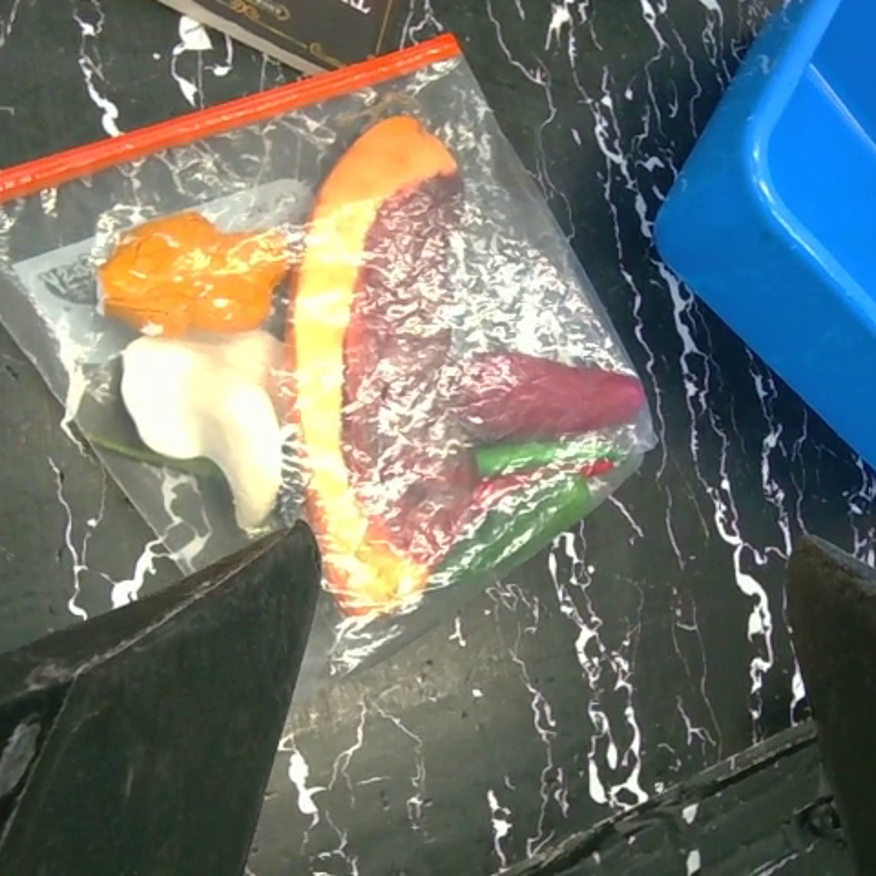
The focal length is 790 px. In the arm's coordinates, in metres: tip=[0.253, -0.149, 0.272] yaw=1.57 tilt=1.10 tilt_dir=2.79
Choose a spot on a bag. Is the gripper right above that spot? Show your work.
Bag: pixel (278, 278)
Spot straight below the gripper: (240, 540)
Gap right in the image ≈ 0.005 m
Gap up in the image ≈ 0.118 m
Image right, in the arm's axes = (cos(yaw), sin(yaw)) = (cos(1.57), sin(1.57)) = (0.001, 1.000)
Image up, in the arm's axes = (-sin(yaw), cos(yaw)) = (-1.000, 0.001)
Move = gap right · image right + gap up · image up = 0.005 · (0.001, 1.000) + 0.118 · (-1.000, 0.001) = (-0.118, 0.005) m
Goal = tip + move = (0.253, -0.149) + (-0.118, 0.005) = (0.135, -0.144) m
Length of the move = √((-0.118)² + 0.005²) = 0.118 m
Lined up (within 0.02 m)? 0.118 ≥ 0.02, so no
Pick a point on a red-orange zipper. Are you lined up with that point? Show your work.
Red-orange zipper: pixel (46, 172)
Spot straight below the gripper: (240, 540)
Gap right in the image ≈ -0.087 m
Gap up in the image ≈ 0.157 m
Image right, in the arm's axes = (cos(yaw), sin(yaw)) = (cos(1.57), sin(1.57)) = (0.001, 1.000)
Image up, in the arm's axes = (-sin(yaw), cos(yaw)) = (-1.000, 0.001)
Move = gap right · image right + gap up · image up = -0.087 · (0.001, 1.000) + 0.157 · (-1.000, 0.001) = (-0.157, -0.087) m
Goal = tip + move = (0.253, -0.149) + (-0.157, -0.087) = (0.096, -0.236) m
Length of the move = √((-0.157)² + (-0.087)²) = 0.179 m
Lined up (within 0.02 m)? 0.179 ≥ 0.02, so no
